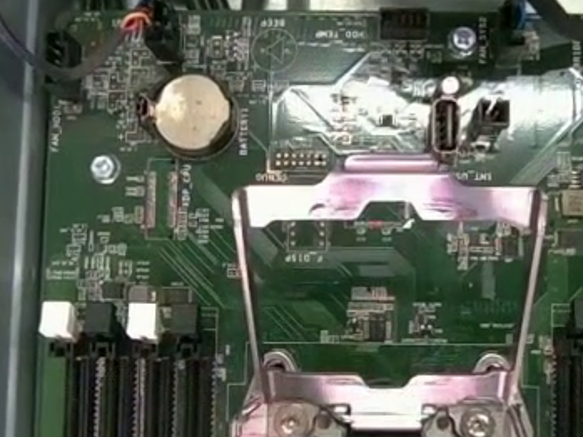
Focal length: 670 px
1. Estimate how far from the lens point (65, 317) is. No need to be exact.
6 in
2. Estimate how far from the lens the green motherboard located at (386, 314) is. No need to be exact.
7 in
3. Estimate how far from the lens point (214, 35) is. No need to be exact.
7 in
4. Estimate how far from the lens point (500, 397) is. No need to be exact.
6 in
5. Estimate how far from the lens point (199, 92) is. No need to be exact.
7 in
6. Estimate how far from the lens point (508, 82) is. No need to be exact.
7 in
